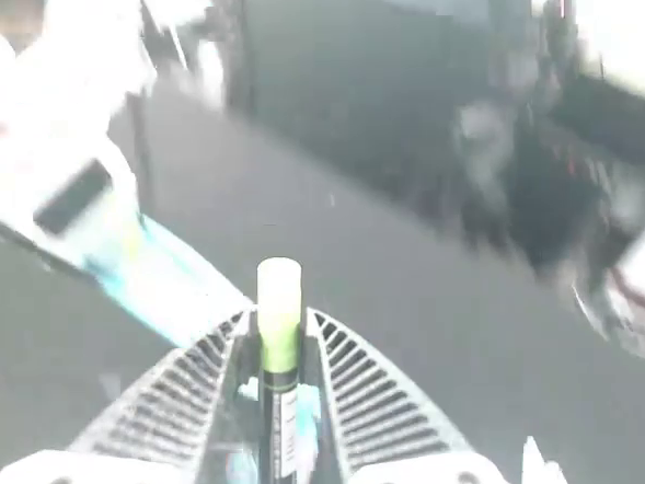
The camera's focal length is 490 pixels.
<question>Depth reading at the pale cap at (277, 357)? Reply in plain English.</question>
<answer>About 12.2 centimeters.</answer>
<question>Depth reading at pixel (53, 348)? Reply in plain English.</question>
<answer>Somewhere near 34.0 centimeters.</answer>
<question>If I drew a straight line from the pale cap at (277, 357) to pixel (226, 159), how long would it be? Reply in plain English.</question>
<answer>Roughly 40.2 centimeters.</answer>
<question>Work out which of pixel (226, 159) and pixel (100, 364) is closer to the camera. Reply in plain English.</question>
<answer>Pixel (100, 364) sits closer.</answer>
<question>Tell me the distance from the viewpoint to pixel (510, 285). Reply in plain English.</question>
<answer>44.9 centimeters or so.</answer>
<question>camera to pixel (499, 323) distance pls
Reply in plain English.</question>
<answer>I'd estimate 41.9 centimeters.</answer>
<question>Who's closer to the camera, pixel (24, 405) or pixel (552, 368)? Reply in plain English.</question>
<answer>Pixel (24, 405), it seems.</answer>
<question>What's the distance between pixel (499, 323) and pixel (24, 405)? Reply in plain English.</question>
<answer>roughly 35.7 centimeters</answer>
